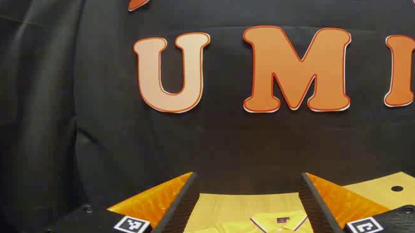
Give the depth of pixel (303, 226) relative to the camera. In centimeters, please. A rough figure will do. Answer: 49 centimeters
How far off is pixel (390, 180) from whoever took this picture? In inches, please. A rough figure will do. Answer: 23 inches
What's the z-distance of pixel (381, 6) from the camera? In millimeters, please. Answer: 436 millimeters
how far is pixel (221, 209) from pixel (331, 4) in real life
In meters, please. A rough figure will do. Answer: 0.94 meters
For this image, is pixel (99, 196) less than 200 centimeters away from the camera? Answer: yes
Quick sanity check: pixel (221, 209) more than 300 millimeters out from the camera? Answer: yes
